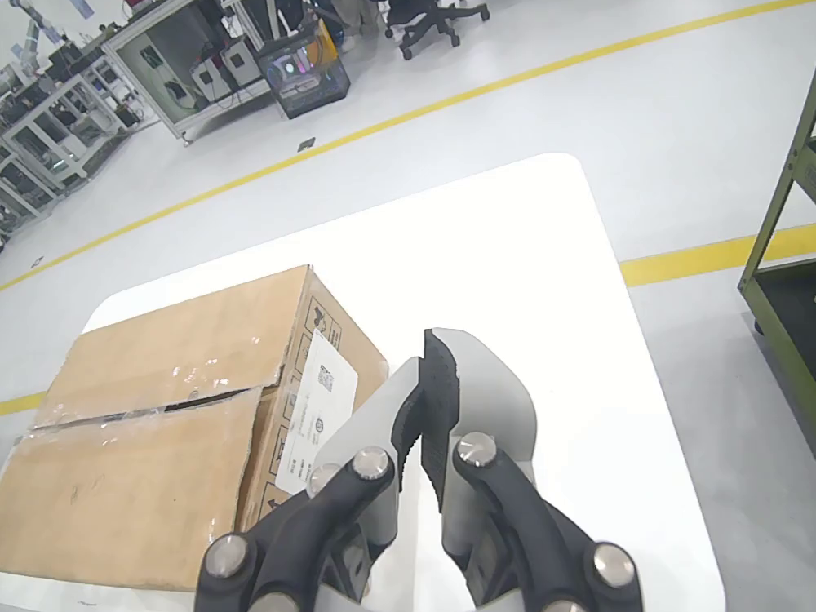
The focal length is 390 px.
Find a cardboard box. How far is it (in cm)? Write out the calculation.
Position in the image: (180, 420)
Edges: (15, 572), (325, 290)
Span in pixels = sqrt((325 - 15)^2 + (572 - 290)^2) = 419 px
Physical span ≈ 32.1 cm
Depth = focal length * physical span / span in pixels = 390 * 32.1 / 419 = 29.9 cm
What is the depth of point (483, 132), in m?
1.817
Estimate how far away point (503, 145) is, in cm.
170.7
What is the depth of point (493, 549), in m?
0.081
